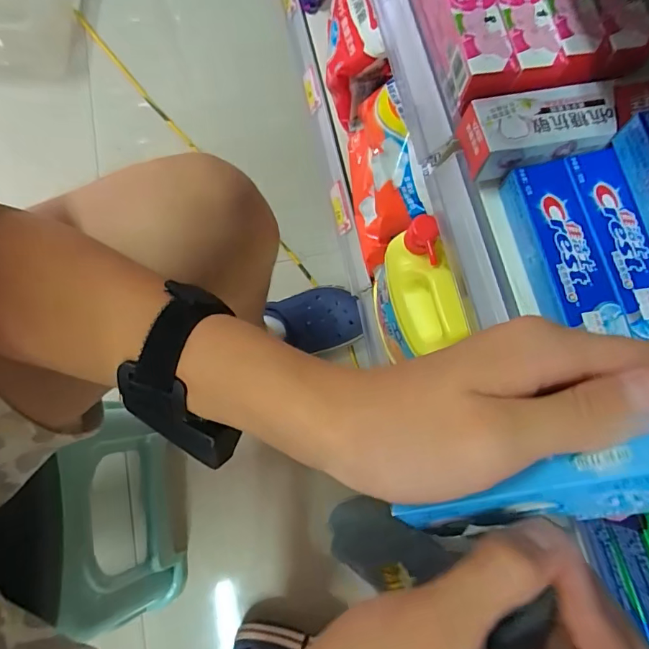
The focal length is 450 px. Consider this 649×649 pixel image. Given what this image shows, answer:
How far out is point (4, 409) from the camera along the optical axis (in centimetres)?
32.8

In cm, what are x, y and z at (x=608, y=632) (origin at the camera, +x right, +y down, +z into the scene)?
(9.3, 10.1, 14.6)

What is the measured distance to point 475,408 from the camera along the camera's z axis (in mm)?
152

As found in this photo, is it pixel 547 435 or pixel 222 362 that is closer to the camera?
pixel 547 435

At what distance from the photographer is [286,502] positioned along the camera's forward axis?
0.807 meters

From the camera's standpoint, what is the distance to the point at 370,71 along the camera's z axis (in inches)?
26.40

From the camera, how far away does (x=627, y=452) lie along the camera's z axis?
0.489 ft

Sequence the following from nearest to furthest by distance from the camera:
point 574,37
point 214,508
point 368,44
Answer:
point 574,37 < point 368,44 < point 214,508

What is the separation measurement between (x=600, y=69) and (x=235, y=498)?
31.13 inches

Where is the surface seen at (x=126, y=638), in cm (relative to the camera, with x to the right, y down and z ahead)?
(-31.2, 49.5, 70.2)

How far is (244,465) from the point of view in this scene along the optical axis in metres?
0.821

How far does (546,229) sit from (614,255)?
0.048m

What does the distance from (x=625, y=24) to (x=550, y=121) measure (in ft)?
0.338

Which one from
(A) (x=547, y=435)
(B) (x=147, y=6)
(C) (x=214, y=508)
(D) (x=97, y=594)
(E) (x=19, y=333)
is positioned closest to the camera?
(A) (x=547, y=435)

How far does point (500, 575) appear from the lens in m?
0.158

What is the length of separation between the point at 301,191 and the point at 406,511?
1622 mm

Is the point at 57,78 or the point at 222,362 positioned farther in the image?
the point at 57,78

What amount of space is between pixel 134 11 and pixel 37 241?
4.583 feet

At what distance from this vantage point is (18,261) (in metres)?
0.231

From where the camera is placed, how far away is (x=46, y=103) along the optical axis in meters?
1.031

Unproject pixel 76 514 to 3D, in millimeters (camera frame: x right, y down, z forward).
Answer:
(-310, 237, 557)

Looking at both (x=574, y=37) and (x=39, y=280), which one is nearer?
(x=39, y=280)

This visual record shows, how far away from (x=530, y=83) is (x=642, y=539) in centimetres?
31.0
